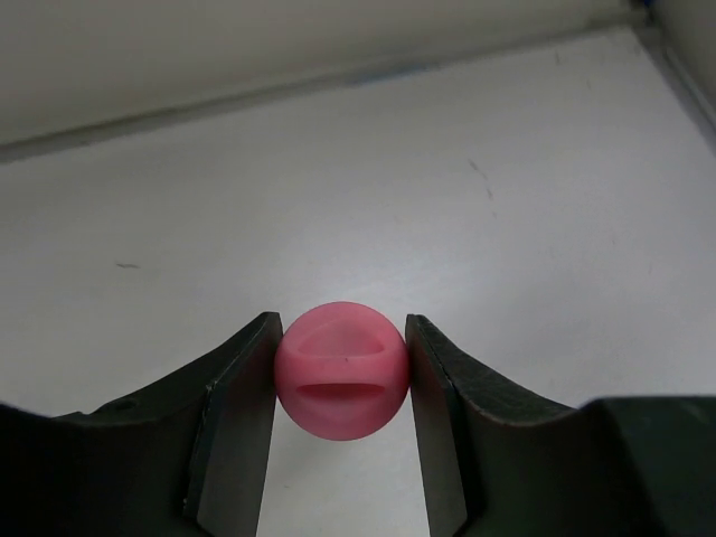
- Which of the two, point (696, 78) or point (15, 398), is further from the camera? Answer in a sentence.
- Checking point (696, 78) against point (15, 398), the farther from the camera turns out to be point (696, 78).
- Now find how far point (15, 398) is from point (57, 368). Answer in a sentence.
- The direct distance between point (57, 368) and point (15, 398) works out to 1.3 in.
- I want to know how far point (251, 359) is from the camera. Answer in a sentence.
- From where the picture was taken, point (251, 359) is about 4.2 in away.
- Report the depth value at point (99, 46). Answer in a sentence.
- The range from the camera to point (99, 46) is 12.9 in.
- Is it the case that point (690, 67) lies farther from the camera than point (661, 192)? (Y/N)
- Y.
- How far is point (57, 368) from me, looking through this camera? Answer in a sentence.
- The distance between the lens and point (57, 368) is 12.6 in.
